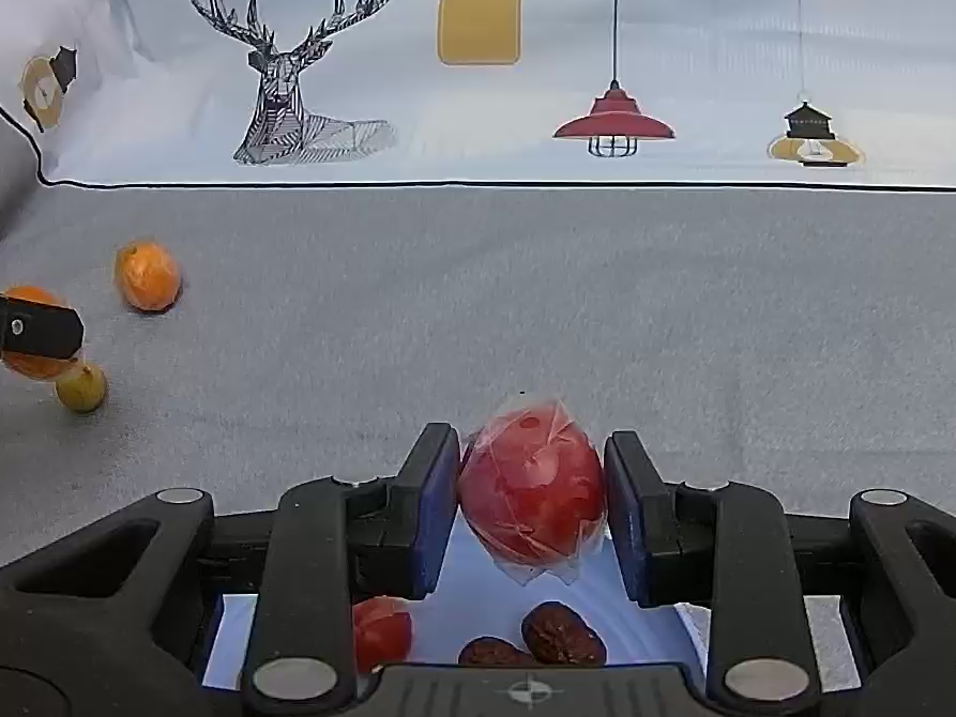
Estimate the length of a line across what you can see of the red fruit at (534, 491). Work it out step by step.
Actual span ≈ 2.8 cm
Opposite edges: (492, 421), (573, 555)
Span in pixels = √((573 - 492)² + (555 - 421)²) = 157 px
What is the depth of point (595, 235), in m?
0.457
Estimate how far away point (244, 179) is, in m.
0.540
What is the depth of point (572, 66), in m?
0.567
